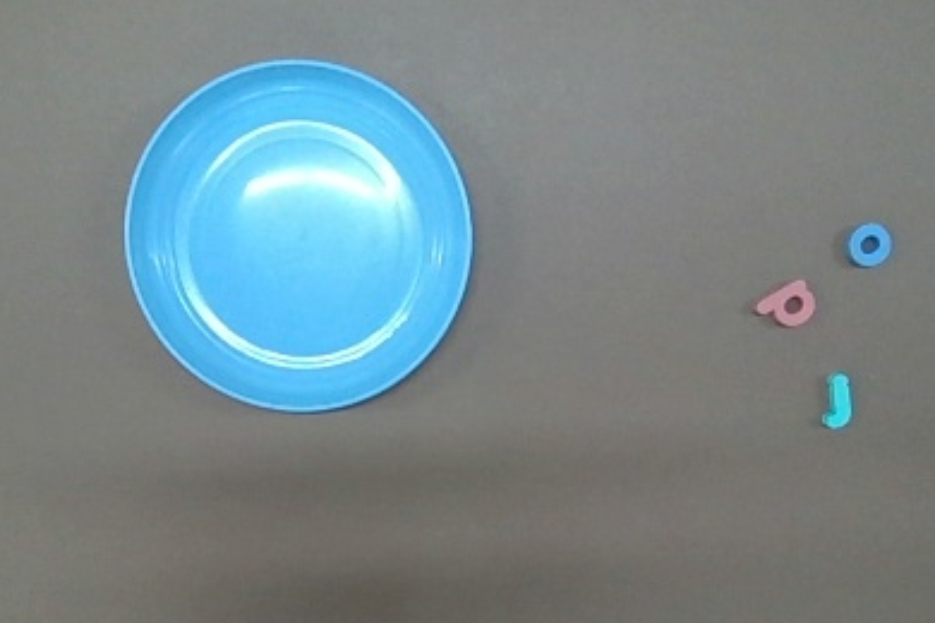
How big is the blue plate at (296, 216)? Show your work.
Real size ≈ 19.9 cm
Edge pixels: (298, 61), (298, 410)
Size in the image = 410 − 61 = 349 px
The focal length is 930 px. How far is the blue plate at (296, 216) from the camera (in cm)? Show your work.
Distance = focal length × real size ÷ size in the image = 930 × 19.9 ÷ 349 = 53.0 cm
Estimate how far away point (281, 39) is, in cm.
53.4
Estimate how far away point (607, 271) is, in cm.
55.7
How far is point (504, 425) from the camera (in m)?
0.572
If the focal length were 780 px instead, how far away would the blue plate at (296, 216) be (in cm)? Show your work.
Distance = focal length × real size ÷ size in the image = 780 × 19.9 ÷ 349 = 44.5 cm
